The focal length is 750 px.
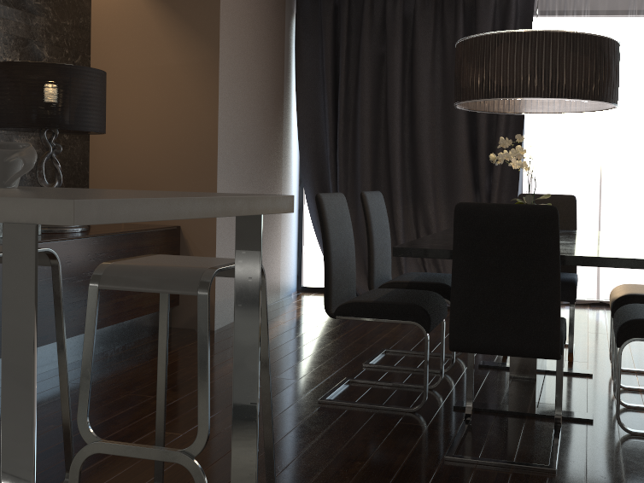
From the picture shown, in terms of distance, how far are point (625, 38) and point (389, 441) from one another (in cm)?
446

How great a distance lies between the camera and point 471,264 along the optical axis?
270 centimetres

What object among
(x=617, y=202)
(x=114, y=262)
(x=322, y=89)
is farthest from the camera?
(x=322, y=89)

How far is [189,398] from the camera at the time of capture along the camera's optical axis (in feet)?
11.8

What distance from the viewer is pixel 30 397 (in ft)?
4.14

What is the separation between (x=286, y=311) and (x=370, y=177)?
1328mm

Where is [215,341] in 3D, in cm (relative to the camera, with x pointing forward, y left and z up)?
(480, 65, -62)

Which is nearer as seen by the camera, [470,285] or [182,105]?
[470,285]

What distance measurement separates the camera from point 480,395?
3.63 m

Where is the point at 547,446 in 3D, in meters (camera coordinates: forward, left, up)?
(2.93, -0.89, -0.81)

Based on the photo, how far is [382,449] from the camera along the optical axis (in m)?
2.93

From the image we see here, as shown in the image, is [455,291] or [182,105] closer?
[455,291]

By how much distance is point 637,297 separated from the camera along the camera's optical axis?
364cm

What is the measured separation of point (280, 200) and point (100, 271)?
63 centimetres

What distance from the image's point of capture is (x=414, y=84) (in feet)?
20.3

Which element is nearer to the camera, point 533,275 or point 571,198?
point 533,275

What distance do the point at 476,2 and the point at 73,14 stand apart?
307 centimetres

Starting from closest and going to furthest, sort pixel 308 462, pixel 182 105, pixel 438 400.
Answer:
pixel 308 462 < pixel 438 400 < pixel 182 105

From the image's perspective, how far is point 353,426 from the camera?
320 cm

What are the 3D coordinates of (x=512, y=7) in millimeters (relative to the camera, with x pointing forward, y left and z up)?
(5921, -1554, 1914)

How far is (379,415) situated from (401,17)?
12.7 feet

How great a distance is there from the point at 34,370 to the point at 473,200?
5.30 meters

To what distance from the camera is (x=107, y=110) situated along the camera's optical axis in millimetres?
5292
